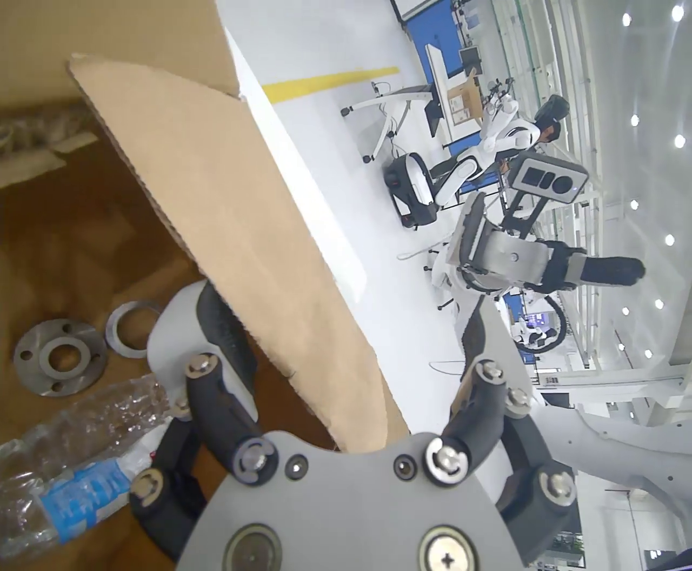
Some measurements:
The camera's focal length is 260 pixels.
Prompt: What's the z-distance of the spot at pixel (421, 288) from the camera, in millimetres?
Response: ~2846 mm

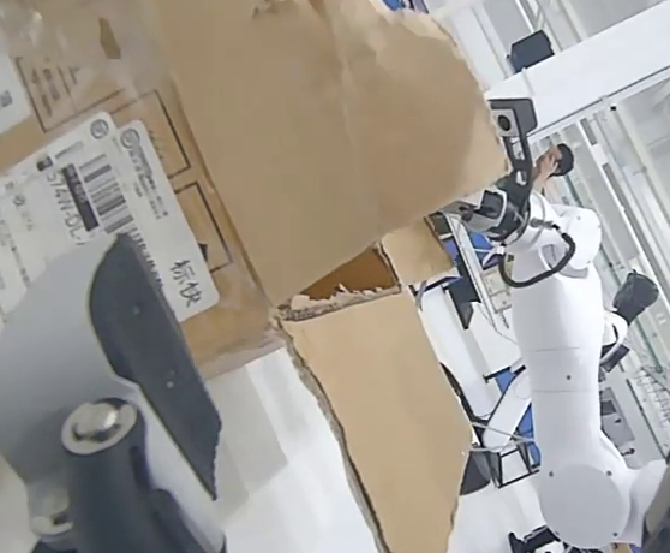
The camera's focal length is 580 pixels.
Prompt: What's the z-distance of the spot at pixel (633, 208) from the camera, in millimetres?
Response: ~6450 mm

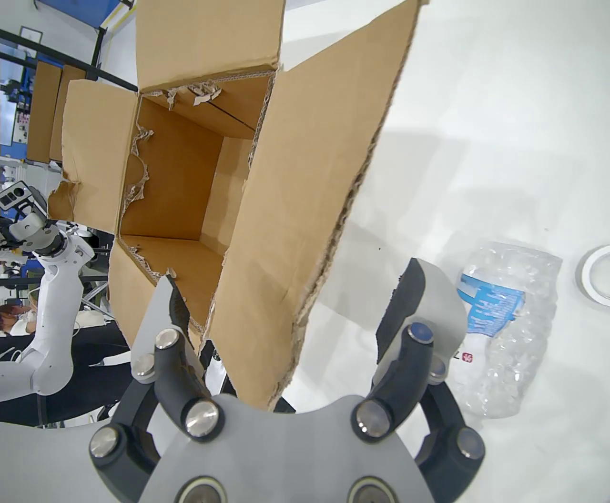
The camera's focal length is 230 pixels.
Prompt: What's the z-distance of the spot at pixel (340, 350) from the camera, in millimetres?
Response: ~315 mm

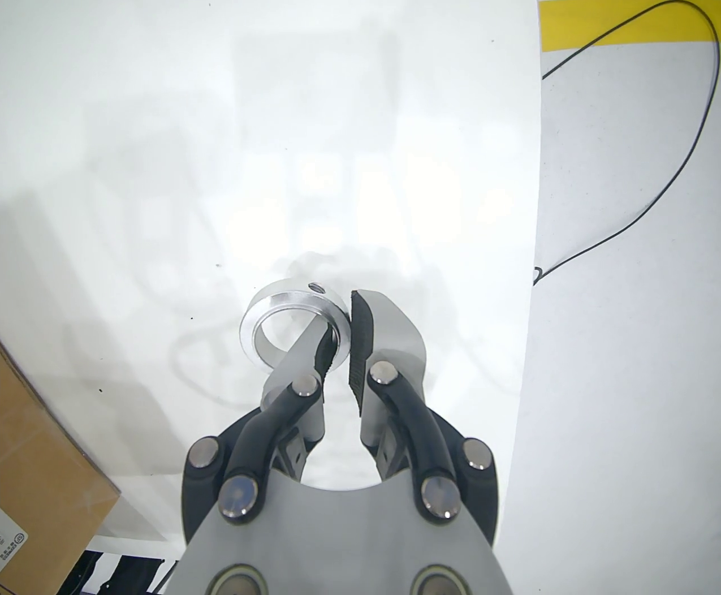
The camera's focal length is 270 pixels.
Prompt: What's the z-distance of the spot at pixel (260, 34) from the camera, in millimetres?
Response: ~101 mm

